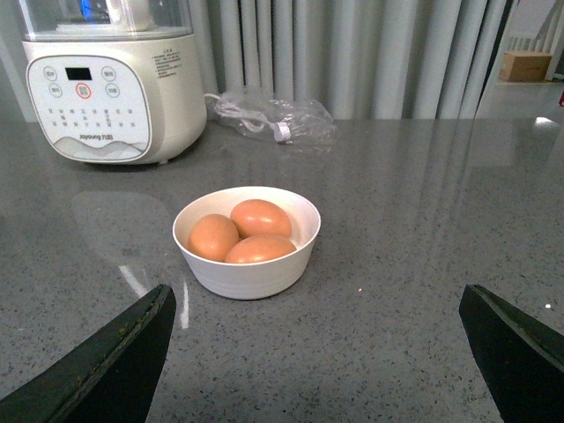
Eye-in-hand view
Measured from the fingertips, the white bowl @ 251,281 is 153 mm away.
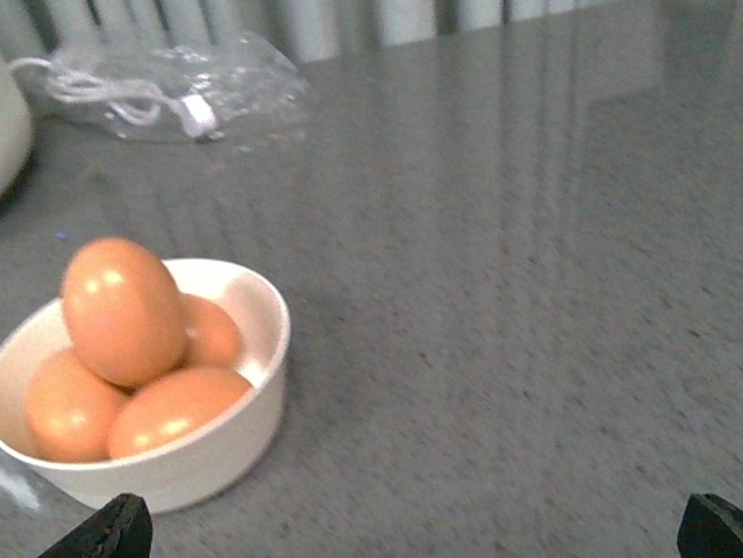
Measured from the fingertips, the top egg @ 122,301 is 158 mm away.
